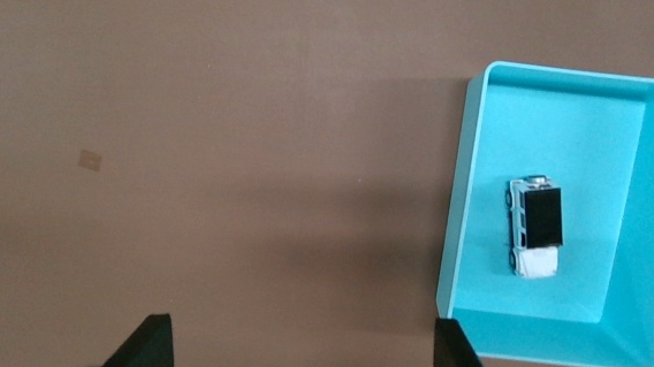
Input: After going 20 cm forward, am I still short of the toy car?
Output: yep
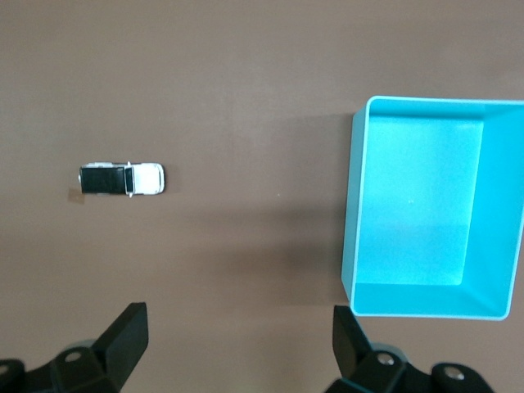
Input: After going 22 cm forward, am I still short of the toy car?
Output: yep
